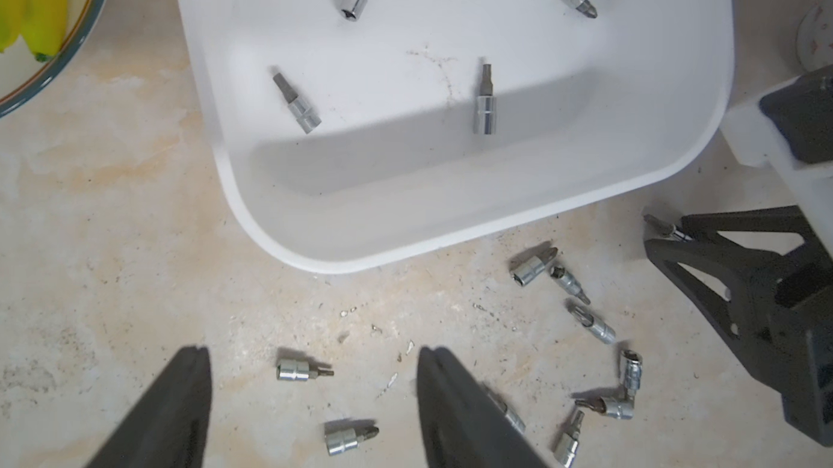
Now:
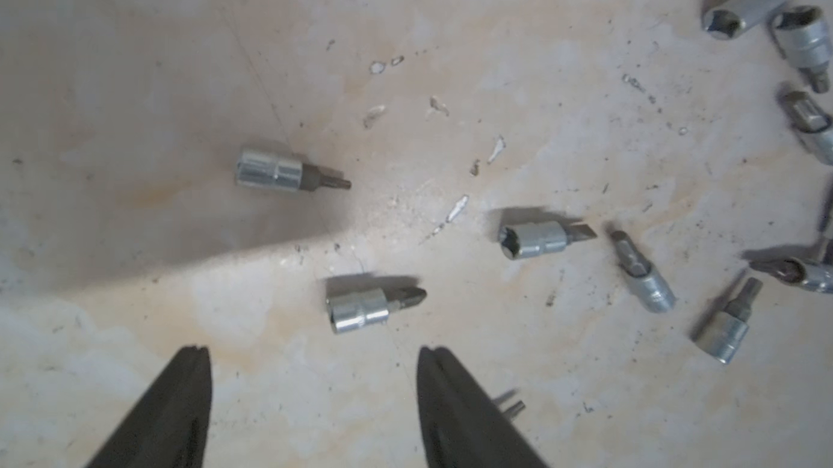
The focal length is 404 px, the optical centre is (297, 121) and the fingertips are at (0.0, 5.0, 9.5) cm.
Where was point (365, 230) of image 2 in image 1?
[343, 395]
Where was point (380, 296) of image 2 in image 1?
[352, 433]
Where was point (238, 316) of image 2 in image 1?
[277, 447]
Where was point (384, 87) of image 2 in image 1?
[348, 322]
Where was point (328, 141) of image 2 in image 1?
[322, 350]
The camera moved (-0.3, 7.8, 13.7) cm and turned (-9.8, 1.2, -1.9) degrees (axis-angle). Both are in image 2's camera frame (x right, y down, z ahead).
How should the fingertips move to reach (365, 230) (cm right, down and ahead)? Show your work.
Same point in image 1: (343, 395)
Lens distortion: small, but non-square pixels can throw off triangulation
Depth ≈ 12.6 cm
Right of the camera ≈ 2.1 cm
Down from the camera ≈ 3.2 cm
From the fingertips = (right, down, depth) − fingertips = (2.1, 3.2, 12.6) − (0.0, 5.0, 9.5) = (2.1, -1.8, 3.1) cm
If I closed now, would that point be between the fingertips? no
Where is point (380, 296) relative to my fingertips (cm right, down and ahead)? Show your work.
Same point in image 1: (352, 433)
Lens distortion: small
Without the rotation = (352, 433) rotated by (9.8, -1.2, 1.9) degrees = (330, 335)
Shift in x = 330 − 380 = -50 px
Pixels from centre = 330 − 297 = 33 px
Depth = (focal length × move right − pixels from centre × move ahead) / shift = (404 × (-0.3) − 33 × 13.7) / (-50) = (-121.2 − 452.1) / (-50) = -573.3 / (-50) = 11.5 cm
Right of the camera ≈ 2.3 cm
Down from the camera ≈ 4.6 cm
From the fingertips = (right, down, depth) − fingertips = (2.3, 4.6, 11.5) − (0.0, 5.0, 9.5) = (2.3, -0.4, 2.0) cm
If I closed now, would that point be between the fingertips? no
